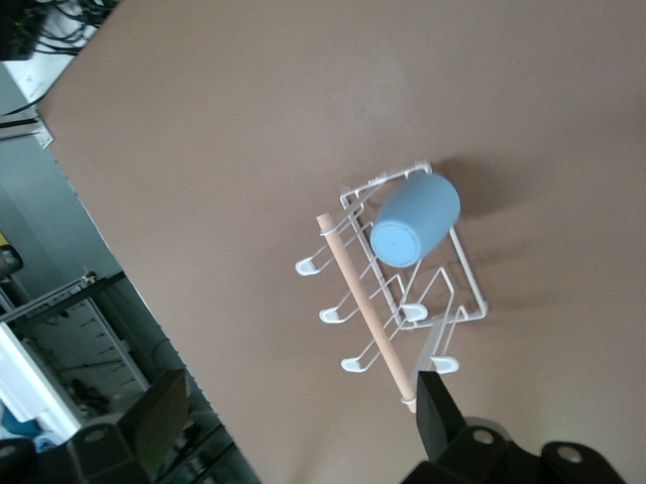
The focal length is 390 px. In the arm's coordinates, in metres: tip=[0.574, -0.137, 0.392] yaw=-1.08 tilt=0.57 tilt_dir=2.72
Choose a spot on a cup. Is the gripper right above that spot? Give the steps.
Cup: at (415, 220)
Spot straight below the gripper: (450, 189)
Offset right in the image: about -0.015 m
Offset up in the image: about -0.007 m
Image right, in the arm's axes = (cos(yaw), sin(yaw)) = (cos(-1.08), sin(-1.08)) = (0.471, -0.882)
Image up, in the arm's axes = (-sin(yaw), cos(yaw)) = (0.882, 0.471)
Move = offset right * image right + offset up * image up = -0.015 * (0.471, -0.882) + (-0.007) * (0.882, 0.471) = (-0.013, 0.010) m
New position = tip + move = (0.574, -0.137) + (-0.013, 0.010) = (0.561, -0.127) m
Length of the move = sqrt((-0.013)^2 + 0.010^2) = 0.016 m
Lined up (within 0.02 m)? 0.016 < 0.02, so yes
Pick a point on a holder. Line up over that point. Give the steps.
Holder: at (355, 292)
Spot straight below the gripper: (450, 189)
Offset right in the image: about -0.065 m
Offset up in the image: about -0.086 m
Image right, in the arm's axes = (cos(yaw), sin(yaw)) = (cos(-1.08), sin(-1.08)) = (0.471, -0.882)
Image up, in the arm's axes = (-sin(yaw), cos(yaw)) = (0.882, 0.471)
Move = offset right * image right + offset up * image up = -0.065 * (0.471, -0.882) + (-0.086) * (0.882, 0.471) = (-0.106, 0.017) m
New position = tip + move = (0.574, -0.137) + (-0.106, 0.017) = (0.468, -0.120) m
Length of the move = sqrt((-0.106)^2 + 0.017^2) = 0.107 m
Lined up to begin with (within 0.02 m)? 0.107 >= 0.02, so no
